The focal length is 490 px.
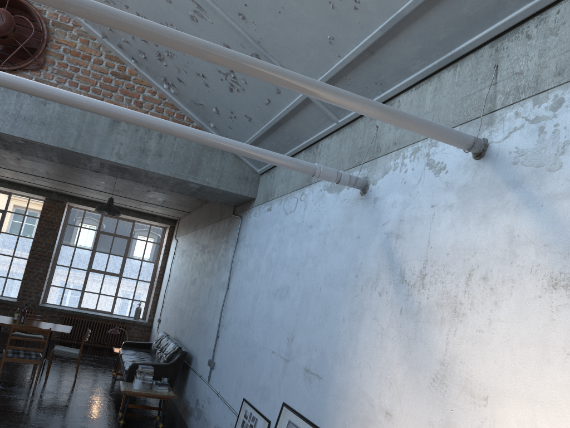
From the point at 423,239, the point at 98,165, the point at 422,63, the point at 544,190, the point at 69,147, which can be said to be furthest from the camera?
the point at 98,165

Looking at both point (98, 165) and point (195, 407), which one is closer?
point (98, 165)

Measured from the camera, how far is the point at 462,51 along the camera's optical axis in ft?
10.1

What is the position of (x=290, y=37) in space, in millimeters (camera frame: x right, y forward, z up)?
(43, 4034, 1444)

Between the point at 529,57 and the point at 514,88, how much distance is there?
17 cm

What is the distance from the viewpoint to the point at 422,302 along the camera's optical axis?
2.92m

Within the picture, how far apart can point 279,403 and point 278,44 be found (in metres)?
3.19

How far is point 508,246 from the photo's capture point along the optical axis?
2.40 m

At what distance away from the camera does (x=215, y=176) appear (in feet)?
22.2

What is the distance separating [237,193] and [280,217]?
1.30 m

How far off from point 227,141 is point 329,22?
1.15 meters

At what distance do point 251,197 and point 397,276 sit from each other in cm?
394

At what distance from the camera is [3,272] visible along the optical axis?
1374cm

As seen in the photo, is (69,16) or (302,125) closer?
(302,125)

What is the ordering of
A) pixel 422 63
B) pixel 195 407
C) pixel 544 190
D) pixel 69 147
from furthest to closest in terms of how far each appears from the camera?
pixel 195 407, pixel 69 147, pixel 422 63, pixel 544 190

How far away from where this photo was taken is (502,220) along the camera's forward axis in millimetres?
2474

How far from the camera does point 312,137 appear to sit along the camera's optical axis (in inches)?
204

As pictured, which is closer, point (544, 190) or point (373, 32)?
point (544, 190)

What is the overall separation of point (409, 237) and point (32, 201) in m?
13.6

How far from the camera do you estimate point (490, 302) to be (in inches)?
95.4

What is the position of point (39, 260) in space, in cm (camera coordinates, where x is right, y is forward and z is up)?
(-667, 1339, -126)

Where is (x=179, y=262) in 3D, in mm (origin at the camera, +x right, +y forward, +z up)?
(-2610, 12213, -1205)

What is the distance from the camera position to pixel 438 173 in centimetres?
307
